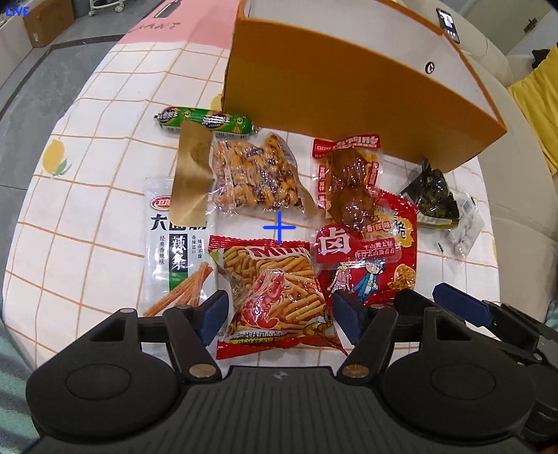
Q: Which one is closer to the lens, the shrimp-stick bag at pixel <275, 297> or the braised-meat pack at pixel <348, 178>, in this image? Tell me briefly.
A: Should be the shrimp-stick bag.
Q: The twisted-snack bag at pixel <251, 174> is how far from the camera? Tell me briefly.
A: 19.5 centimetres or so.
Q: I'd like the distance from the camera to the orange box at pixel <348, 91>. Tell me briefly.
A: The orange box at pixel <348, 91> sits about 18.6 centimetres away.
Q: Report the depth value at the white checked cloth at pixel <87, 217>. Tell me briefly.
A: Approximately 17.3 centimetres.
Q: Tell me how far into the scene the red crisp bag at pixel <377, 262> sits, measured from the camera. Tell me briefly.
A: Somewhere near 19.2 centimetres.
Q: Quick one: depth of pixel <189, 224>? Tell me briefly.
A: 18.6 centimetres, roughly.
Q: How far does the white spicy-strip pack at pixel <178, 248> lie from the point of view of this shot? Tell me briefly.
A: 17.9 centimetres from the camera.
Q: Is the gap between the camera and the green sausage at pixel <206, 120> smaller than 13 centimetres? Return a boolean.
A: false
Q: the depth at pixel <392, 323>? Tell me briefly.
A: Roughly 8.6 centimetres.
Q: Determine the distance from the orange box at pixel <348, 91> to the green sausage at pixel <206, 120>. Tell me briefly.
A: It comes to 12.3 centimetres.
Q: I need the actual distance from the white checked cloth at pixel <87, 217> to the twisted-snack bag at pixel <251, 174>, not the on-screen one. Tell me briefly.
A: Best guess: 14.4 centimetres.
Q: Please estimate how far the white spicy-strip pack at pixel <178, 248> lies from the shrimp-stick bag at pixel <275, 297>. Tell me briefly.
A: That's roughly 8.4 centimetres.
